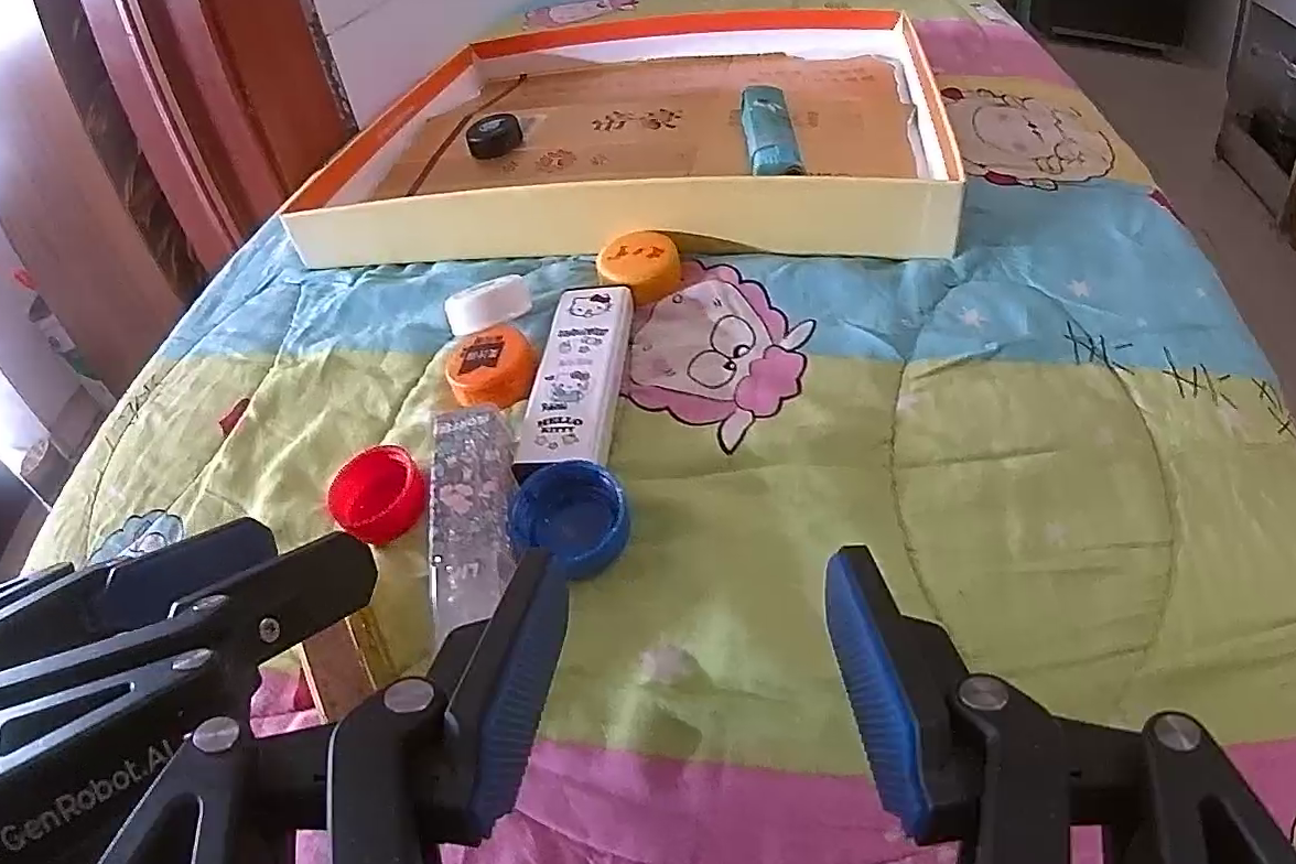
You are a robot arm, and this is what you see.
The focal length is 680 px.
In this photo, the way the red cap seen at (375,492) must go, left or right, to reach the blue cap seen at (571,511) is right.
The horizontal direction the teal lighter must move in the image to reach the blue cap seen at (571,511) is left.
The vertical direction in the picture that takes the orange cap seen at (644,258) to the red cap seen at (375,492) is down.
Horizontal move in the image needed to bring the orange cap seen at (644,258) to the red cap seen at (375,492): left.
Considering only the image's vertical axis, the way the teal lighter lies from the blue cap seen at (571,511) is up.
